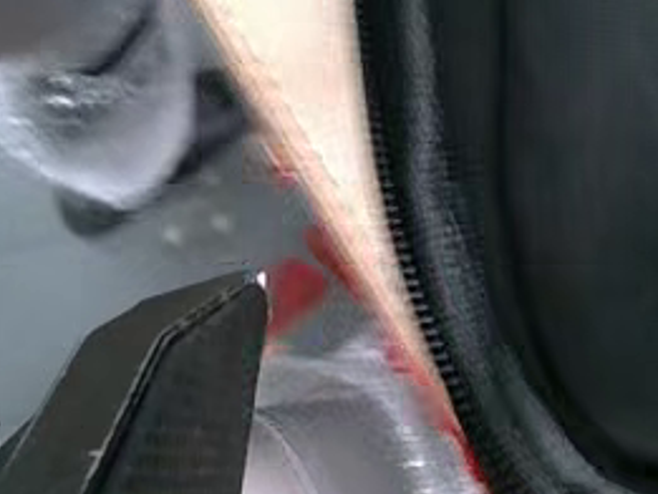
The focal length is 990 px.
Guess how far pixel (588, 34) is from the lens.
4.3 in
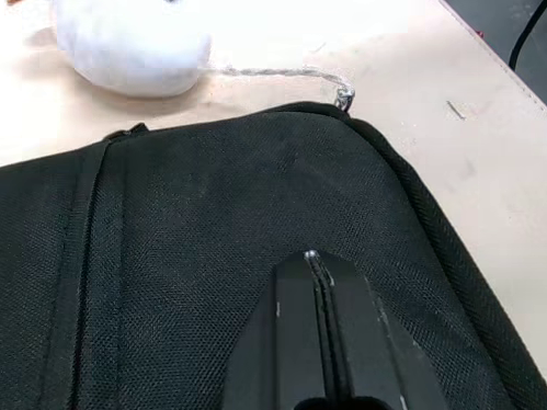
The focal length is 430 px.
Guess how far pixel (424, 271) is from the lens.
4.2 in
